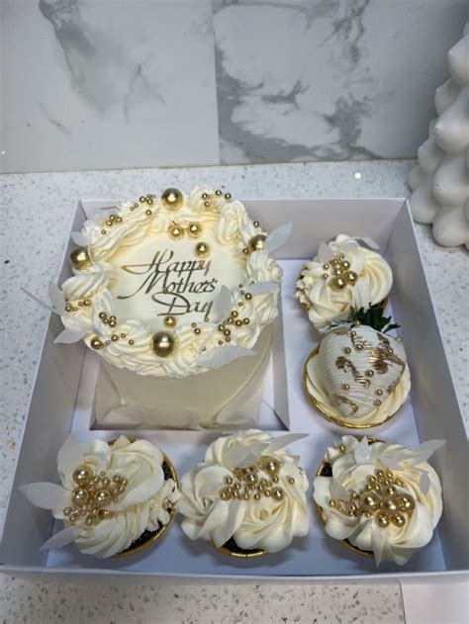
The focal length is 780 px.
The span of the gold foil cupcake liner @ column 162, row 527 from edge to edge is 5.6 cm.
The estimate for the length of the white fondant leaf @ column 223, row 356 is 3.1 cm.
The width across the cupcake with white frosting @ column 109, row 495 works out to 7.7 cm.
Judging from the image, the cluster of gold beads @ column 378, row 500 is about 4.5 cm long.
